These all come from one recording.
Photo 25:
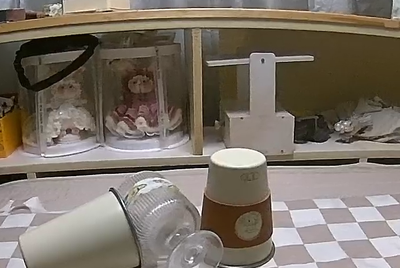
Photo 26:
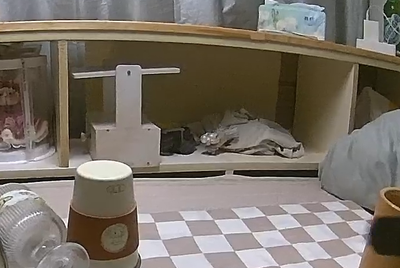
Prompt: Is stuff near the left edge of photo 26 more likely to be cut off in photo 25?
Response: no

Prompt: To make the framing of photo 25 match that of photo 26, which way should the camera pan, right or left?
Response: right

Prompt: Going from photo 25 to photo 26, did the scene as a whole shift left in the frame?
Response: yes

